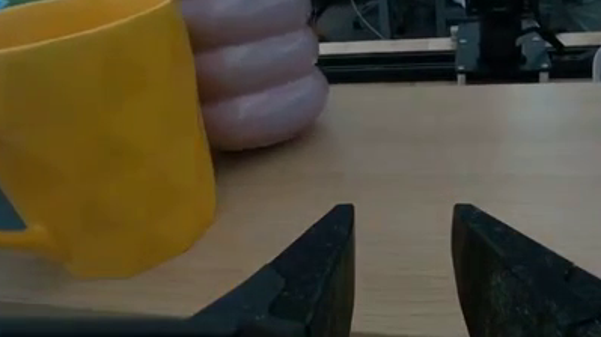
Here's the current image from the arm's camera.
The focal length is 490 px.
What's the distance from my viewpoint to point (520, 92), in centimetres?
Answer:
27.4
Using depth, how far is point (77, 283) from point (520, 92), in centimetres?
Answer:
24.5
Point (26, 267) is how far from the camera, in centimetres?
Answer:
22.3
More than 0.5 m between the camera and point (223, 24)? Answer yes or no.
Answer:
No.
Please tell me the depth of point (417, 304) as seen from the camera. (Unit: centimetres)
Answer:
15.9
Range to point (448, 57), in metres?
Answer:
0.643
